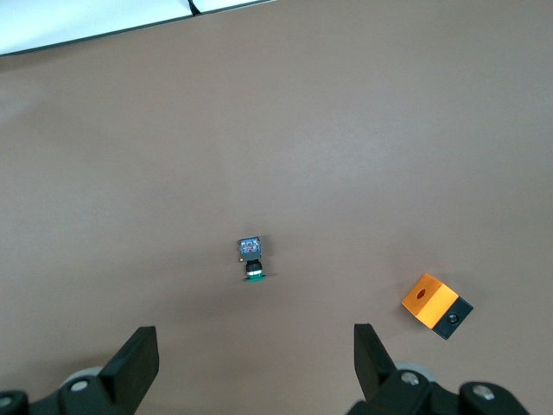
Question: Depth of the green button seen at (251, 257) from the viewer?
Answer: Around 601 millimeters.

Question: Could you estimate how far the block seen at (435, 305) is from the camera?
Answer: Its depth is about 541 millimeters.

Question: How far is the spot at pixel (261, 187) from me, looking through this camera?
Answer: The camera is 619 millimeters from the spot at pixel (261, 187).

